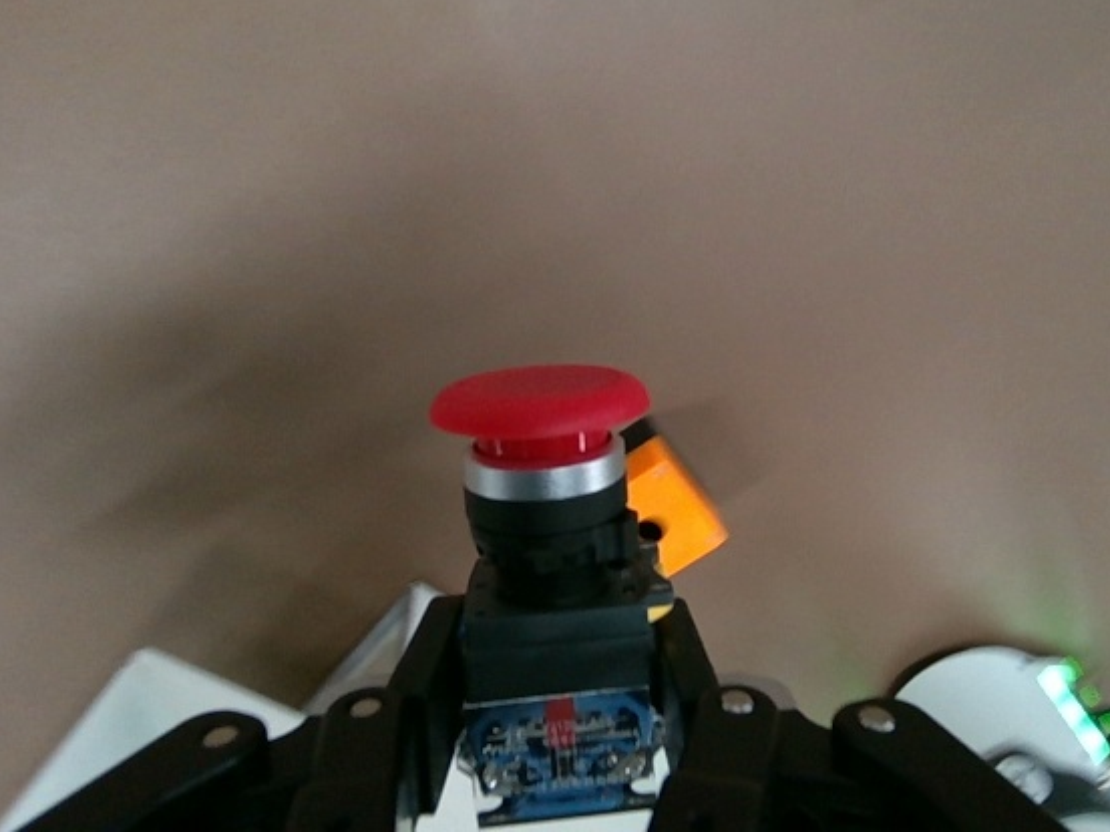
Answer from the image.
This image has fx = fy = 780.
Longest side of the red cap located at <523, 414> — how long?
0.037 metres

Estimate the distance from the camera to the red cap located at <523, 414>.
0.128 metres

